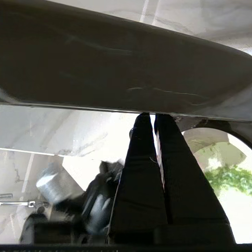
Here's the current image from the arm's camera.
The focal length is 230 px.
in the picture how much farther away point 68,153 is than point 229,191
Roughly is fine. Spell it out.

Three hundred fifty-five millimetres

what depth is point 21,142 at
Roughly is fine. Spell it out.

Six hundred seventy millimetres

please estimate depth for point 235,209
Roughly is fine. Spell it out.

Three hundred fifty-six millimetres

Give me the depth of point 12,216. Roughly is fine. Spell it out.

One thousand two hundred seventy-five millimetres

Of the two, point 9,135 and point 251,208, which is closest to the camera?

Point 251,208

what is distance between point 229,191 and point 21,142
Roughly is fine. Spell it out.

Five hundred sixty-eight millimetres

